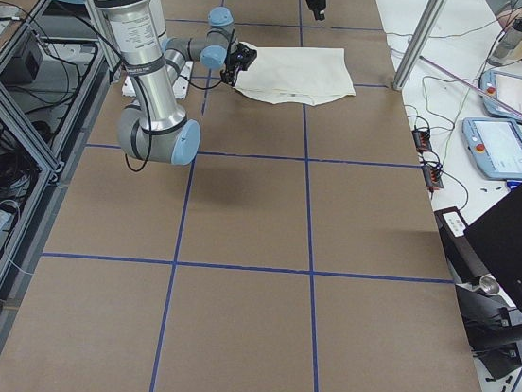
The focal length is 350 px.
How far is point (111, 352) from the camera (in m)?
0.891
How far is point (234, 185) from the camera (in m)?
1.178
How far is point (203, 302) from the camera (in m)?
0.959
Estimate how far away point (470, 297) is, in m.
1.029
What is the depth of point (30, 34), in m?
1.808
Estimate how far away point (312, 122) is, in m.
1.344
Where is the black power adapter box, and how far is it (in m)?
(20, 70), 2.424 m
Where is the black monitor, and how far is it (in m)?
(509, 238), 0.865 m
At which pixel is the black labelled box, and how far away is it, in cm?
(466, 264), 107.4 cm
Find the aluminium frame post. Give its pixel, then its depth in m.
(434, 14), 1.152 m
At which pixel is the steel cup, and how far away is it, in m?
(489, 284), 1.065 m
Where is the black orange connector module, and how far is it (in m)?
(422, 136), 1.379 m
